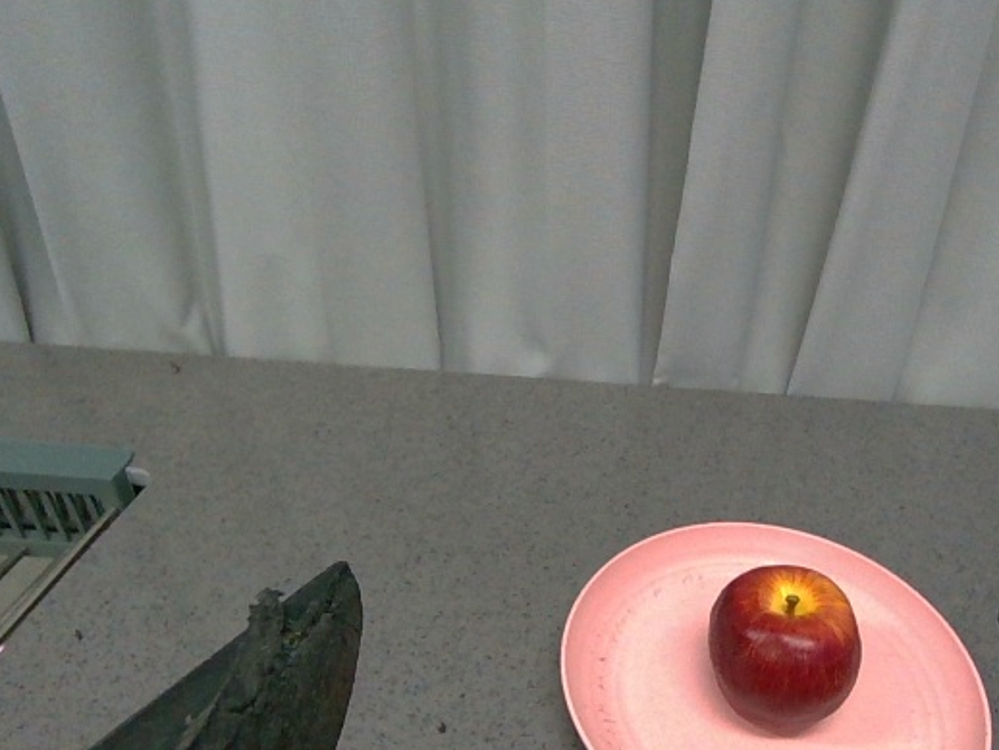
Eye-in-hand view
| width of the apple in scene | 74 mm |
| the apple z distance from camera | 367 mm |
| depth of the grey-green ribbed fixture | 580 mm |
